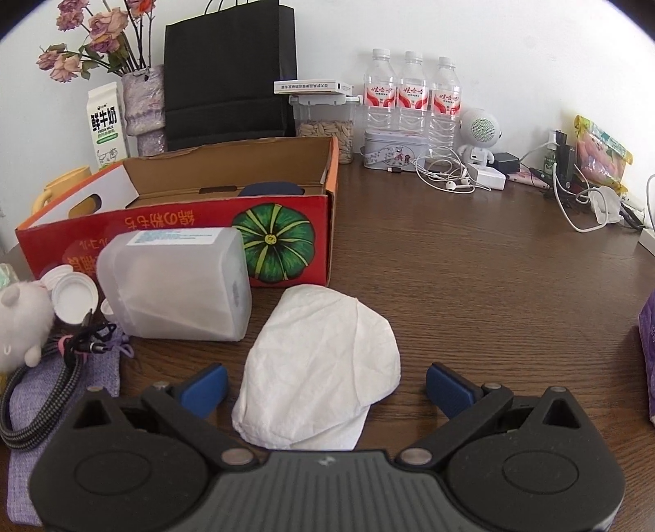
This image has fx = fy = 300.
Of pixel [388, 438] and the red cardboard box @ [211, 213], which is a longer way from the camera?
red cardboard box @ [211, 213]
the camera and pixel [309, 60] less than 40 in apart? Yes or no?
yes
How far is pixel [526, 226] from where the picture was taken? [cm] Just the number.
32.7
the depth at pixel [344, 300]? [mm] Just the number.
186
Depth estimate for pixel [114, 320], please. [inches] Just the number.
7.1
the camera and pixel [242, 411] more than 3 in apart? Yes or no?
yes
